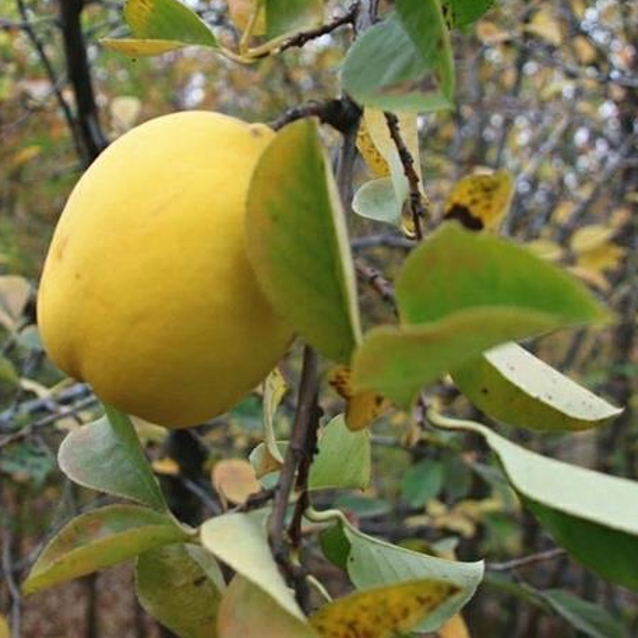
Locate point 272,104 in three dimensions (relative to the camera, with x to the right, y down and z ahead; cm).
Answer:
(-18, -84, 392)

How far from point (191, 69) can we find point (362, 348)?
4262 mm

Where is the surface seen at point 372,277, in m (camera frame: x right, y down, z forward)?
(0.02, -0.02, 0.39)

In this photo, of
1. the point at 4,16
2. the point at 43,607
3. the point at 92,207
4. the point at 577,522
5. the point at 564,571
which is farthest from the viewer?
the point at 43,607

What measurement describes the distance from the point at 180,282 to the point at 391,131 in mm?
107

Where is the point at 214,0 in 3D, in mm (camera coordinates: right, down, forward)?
(-284, -868, 2698)

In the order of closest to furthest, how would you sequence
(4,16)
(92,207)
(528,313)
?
(528,313)
(92,207)
(4,16)

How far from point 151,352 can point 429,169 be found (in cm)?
361

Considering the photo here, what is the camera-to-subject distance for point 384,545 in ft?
1.46

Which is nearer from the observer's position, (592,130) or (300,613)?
(300,613)

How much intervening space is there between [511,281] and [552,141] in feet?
8.87

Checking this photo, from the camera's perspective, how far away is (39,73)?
3.50 metres

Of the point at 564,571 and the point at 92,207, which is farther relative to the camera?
the point at 564,571

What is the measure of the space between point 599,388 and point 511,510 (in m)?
0.71

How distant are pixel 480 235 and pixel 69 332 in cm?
19

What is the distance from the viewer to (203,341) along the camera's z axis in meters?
0.39

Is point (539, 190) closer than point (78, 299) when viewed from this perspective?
No

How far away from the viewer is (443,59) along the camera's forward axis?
1.11 ft

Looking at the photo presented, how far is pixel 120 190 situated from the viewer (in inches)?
15.5

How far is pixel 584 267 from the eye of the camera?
2403 millimetres

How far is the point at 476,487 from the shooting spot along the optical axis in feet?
12.2

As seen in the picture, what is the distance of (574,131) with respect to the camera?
13.1ft

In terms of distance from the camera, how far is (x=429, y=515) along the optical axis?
7.58 ft
